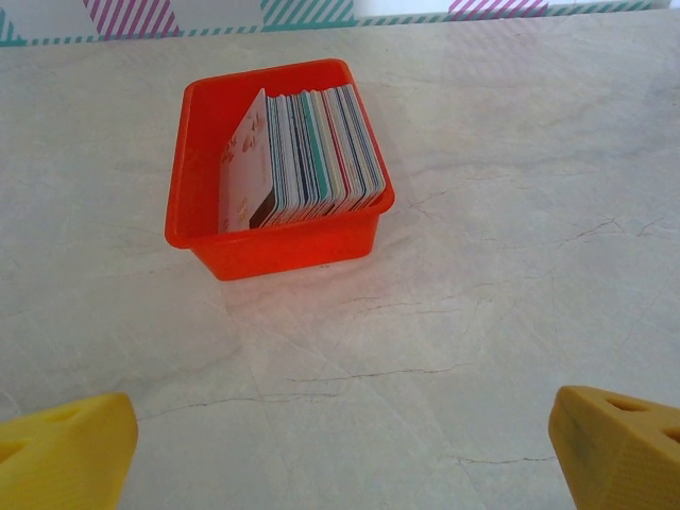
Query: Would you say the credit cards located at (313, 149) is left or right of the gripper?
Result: left
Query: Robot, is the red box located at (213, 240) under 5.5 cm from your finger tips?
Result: no
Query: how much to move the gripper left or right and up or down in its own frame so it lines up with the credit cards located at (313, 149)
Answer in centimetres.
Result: left: 1.2 and up: 3.1
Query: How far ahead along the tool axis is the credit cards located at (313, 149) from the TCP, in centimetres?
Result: 12.9
